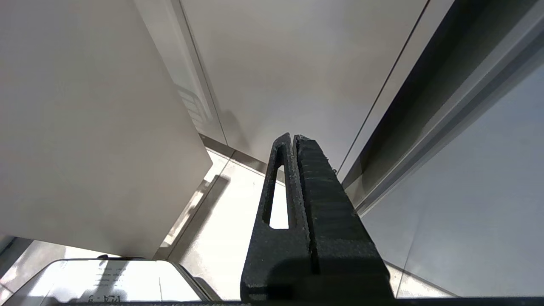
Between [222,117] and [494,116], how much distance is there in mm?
541

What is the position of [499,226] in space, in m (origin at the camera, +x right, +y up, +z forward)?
(0.278, -0.089, 0.329)

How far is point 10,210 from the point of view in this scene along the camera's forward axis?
0.306 m

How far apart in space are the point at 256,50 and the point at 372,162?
0.950 ft

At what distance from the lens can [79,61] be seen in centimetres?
30.4

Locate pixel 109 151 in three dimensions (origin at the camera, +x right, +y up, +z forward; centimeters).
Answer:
(-24.3, 0.4, 40.3)

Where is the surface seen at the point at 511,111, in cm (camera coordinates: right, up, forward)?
(18.4, 3.3, 20.6)

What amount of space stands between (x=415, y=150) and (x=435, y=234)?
175mm

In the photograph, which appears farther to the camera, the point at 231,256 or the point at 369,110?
the point at 231,256

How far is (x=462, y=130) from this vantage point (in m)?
0.245

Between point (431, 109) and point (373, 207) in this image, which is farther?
point (373, 207)

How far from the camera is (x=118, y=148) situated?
1.365ft

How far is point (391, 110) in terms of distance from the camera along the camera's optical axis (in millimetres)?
407

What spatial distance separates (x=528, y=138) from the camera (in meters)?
0.217

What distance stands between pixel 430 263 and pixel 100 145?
62.0 centimetres

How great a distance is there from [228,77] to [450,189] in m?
0.392

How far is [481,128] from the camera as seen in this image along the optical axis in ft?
0.763

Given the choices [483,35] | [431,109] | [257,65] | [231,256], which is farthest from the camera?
[231,256]

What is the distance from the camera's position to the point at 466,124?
0.240 meters

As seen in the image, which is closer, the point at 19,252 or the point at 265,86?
the point at 265,86

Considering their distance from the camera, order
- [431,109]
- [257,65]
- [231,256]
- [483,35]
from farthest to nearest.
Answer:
[231,256] > [257,65] > [431,109] > [483,35]

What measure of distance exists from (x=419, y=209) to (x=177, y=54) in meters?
0.490

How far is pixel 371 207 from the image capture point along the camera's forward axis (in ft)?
1.543
